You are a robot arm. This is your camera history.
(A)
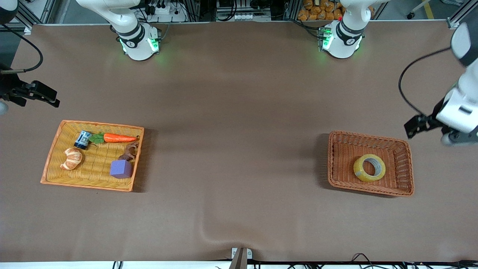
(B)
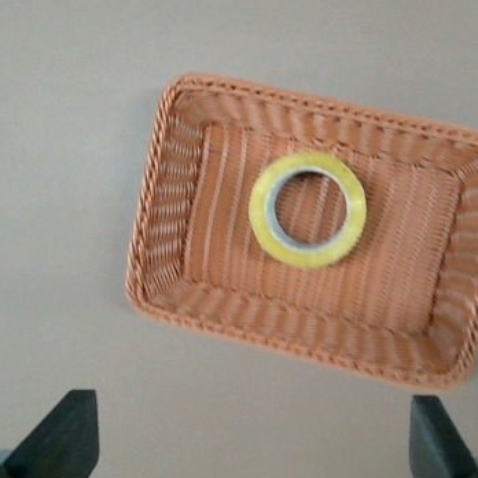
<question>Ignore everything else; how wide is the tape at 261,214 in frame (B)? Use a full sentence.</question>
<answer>The real-world width of the tape at 261,214 in frame (B) is close to 11.9 centimetres.</answer>
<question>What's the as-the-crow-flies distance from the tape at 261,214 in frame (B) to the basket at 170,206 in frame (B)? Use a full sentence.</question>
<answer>Measured in 3D, the distance from the tape at 261,214 in frame (B) to the basket at 170,206 in frame (B) is 9.5 centimetres.</answer>
